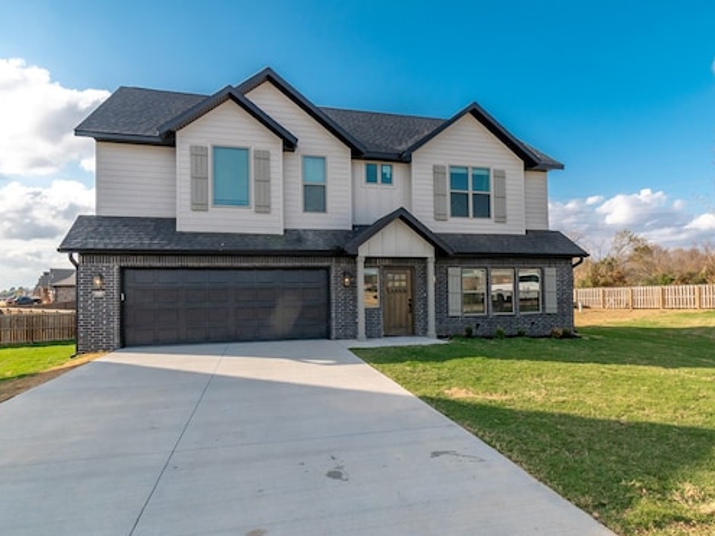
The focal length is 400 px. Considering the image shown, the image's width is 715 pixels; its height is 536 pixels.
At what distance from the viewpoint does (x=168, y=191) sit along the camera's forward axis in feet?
36.8

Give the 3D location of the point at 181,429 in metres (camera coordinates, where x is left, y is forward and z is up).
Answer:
(2.23, 4.83, -2.02)

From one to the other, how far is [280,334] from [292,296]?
3.85 ft

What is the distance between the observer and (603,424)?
5231mm

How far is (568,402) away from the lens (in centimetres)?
617

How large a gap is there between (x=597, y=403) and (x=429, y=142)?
9.77 m

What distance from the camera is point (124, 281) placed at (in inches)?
412

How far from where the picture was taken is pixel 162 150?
36.5 feet

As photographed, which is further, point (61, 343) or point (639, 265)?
point (639, 265)

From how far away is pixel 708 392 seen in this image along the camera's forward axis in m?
6.93

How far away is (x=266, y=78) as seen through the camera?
39.2 ft

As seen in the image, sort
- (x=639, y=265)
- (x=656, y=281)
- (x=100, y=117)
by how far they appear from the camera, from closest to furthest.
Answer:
(x=100, y=117), (x=656, y=281), (x=639, y=265)

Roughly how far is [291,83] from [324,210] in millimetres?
4185

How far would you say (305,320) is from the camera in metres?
12.0

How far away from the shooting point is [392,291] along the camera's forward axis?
41.9ft

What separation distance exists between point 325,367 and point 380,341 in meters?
3.60

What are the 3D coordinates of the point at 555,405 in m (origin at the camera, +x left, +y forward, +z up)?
(-2.80, 6.01, -1.96)

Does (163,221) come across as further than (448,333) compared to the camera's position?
No

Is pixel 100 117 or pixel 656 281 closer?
pixel 100 117

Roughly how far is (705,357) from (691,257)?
1342 inches

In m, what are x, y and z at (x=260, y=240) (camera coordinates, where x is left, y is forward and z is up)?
(2.90, 11.43, 0.82)

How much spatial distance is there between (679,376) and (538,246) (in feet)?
21.9

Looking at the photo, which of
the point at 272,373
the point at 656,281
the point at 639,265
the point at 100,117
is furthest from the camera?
the point at 639,265
